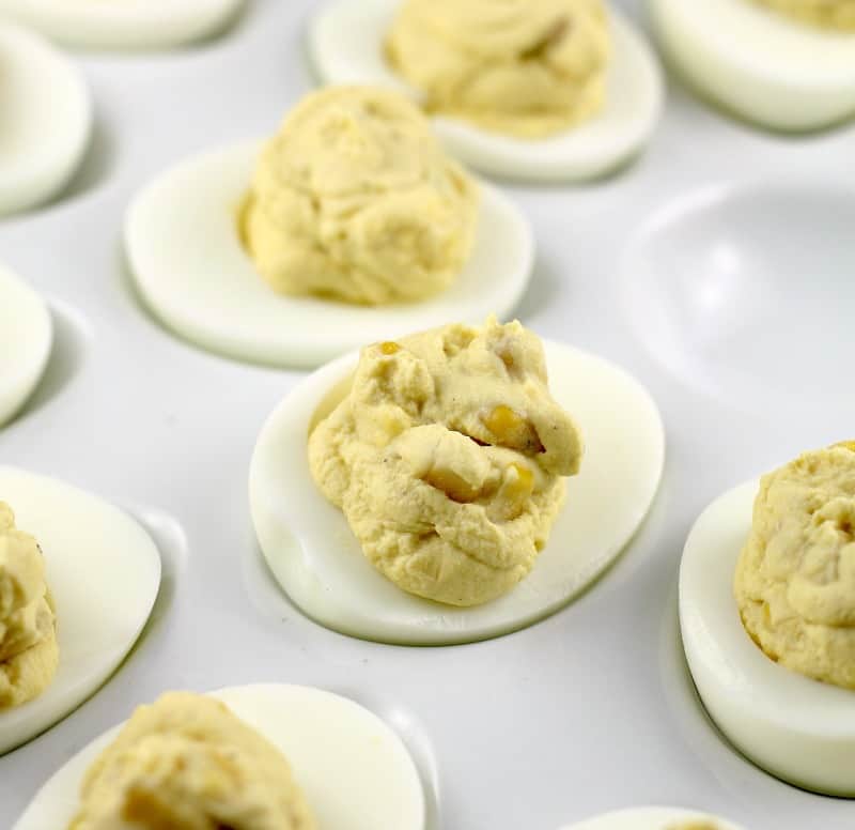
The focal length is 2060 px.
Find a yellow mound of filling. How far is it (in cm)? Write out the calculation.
Position in the image: (450, 459)
Edge pixels: (439, 600), (459, 326)
Span in the image = √((459 − 439)² + (600 − 326)²) = 275 px
Actual span ≈ 3.6 cm
Distance from the camera = focal length × actual span / span in the image = 2060 × 3.6 / 275 = 27.0 cm
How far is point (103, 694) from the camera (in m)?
0.263
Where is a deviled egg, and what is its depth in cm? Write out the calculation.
Position in the image: (452, 483)
Edge pixels: (257, 528), (661, 435)
Span in the image = √((661 − 257)² + (528 − 435)²) = 415 px
Actual span ≈ 5.4 cm
Distance from the camera = focal length × actual span / span in the image = 2060 × 5.4 / 415 = 26.8 cm
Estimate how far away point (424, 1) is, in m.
0.345
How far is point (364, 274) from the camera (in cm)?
30.3
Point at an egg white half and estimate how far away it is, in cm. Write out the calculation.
Position in the image: (557, 570)
Edge pixels: (265, 554), (659, 471)
Span in the image = √((659 − 265)² + (554 − 471)²) = 403 px
Actual span ≈ 5.3 cm
Distance from the camera = focal length × actual span / span in the image = 2060 × 5.3 / 403 = 27.1 cm
